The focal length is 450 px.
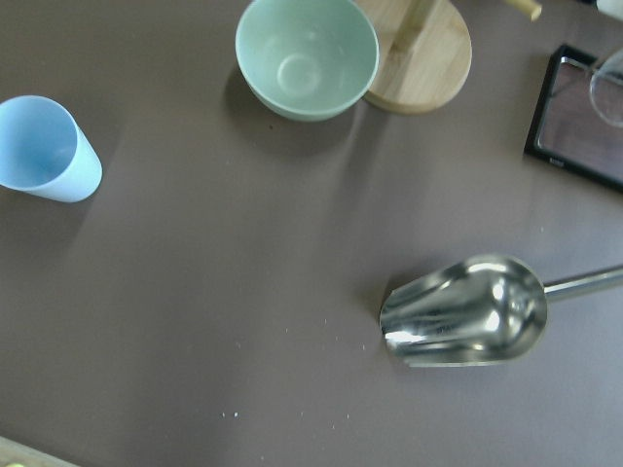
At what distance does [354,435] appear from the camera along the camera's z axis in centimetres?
42.0

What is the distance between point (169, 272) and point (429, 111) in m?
0.328

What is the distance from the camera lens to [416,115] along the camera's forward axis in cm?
50.2

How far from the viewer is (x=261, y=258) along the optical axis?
44.6 cm

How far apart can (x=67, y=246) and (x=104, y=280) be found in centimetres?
4.8

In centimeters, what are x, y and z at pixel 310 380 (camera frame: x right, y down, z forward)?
(-0.3, 14.1, 42.6)

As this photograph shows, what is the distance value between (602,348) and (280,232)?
35.6 centimetres

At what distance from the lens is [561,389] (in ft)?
1.487

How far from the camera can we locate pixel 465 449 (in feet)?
1.408

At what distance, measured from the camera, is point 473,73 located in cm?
52.4

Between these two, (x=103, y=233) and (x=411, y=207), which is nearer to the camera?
(x=103, y=233)

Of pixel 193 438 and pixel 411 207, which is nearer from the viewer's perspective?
pixel 193 438

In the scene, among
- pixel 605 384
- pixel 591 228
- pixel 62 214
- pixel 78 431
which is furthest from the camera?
pixel 591 228

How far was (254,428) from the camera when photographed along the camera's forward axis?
41.1 centimetres

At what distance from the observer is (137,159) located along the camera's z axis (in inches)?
17.85

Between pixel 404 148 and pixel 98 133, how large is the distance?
318mm

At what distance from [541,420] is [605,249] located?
0.200 meters

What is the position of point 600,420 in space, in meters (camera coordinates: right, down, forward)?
(0.290, 0.190, 0.451)

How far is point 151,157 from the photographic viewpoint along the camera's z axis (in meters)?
0.456

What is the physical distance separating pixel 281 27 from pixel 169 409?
379 mm

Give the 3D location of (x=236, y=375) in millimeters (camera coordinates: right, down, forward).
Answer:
(-71, 133, 419)

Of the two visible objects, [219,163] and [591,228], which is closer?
[219,163]

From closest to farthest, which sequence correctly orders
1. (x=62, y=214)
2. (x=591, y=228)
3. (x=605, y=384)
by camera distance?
(x=62, y=214) < (x=605, y=384) < (x=591, y=228)
